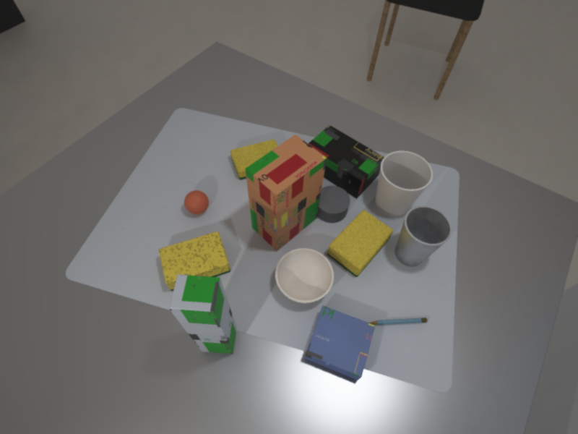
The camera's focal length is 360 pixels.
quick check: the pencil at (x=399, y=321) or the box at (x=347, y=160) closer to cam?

the pencil

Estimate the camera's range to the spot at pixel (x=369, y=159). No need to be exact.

666 mm

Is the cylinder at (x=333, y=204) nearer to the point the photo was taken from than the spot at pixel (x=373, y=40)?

yes

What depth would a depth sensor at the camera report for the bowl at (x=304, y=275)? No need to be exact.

591 mm

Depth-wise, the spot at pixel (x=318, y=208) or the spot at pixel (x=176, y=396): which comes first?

the spot at pixel (x=176, y=396)

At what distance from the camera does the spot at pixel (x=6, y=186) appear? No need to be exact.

1588 mm

